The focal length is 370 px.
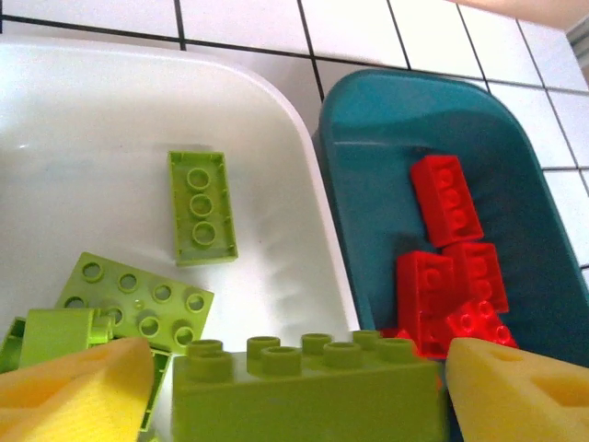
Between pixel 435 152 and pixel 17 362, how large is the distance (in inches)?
11.35

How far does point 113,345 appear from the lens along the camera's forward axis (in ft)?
0.28

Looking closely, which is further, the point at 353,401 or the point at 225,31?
the point at 225,31

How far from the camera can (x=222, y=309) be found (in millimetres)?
197

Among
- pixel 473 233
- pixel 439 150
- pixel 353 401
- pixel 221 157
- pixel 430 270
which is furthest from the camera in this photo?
pixel 439 150

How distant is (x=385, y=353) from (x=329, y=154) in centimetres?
10.9

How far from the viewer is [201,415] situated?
0.07 metres

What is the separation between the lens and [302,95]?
269mm

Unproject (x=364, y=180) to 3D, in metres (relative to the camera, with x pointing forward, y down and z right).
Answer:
(0.261, -0.031, 0.052)

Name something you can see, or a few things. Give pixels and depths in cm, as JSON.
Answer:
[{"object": "long lime green brick", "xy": [309, 387], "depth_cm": 8.1}]

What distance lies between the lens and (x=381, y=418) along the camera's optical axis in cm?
8.3

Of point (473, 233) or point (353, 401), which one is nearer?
point (353, 401)

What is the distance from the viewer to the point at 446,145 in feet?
0.93

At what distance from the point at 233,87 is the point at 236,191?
61 mm

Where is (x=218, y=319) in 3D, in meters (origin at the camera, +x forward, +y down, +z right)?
(0.195, 0.052, -0.040)

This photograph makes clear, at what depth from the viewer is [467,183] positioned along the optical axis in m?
0.28

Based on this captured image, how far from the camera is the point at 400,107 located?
0.801ft

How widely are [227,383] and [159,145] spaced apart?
6.38 inches
